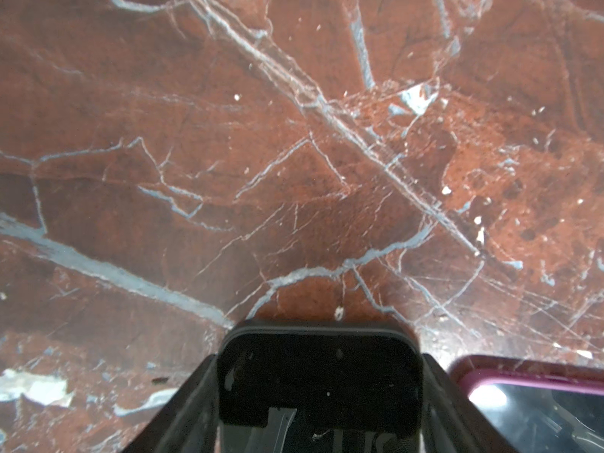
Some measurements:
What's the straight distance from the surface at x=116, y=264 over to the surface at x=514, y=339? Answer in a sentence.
Measured point to point, the surface at x=116, y=264 and the surface at x=514, y=339 are 155 mm apart.
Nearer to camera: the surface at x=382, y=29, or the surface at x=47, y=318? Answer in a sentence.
Of the surface at x=47, y=318 and the surface at x=382, y=29, the one nearer the lens is the surface at x=382, y=29.
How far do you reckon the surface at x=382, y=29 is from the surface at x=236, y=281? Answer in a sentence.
The surface at x=382, y=29 and the surface at x=236, y=281 sit about 102 mm from each other.
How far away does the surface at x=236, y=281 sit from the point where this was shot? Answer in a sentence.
The surface at x=236, y=281 appears at a camera distance of 100 mm.
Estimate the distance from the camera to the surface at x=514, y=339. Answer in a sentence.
The photo places the surface at x=514, y=339 at a depth of 90 mm.
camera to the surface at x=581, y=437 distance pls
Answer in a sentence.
The distance between the lens and the surface at x=581, y=437 is 84 mm.
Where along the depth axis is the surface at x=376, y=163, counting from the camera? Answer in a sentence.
The depth at the surface at x=376, y=163 is 91 mm.
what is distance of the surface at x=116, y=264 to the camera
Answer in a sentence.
The surface at x=116, y=264 has a depth from the camera of 104 mm.
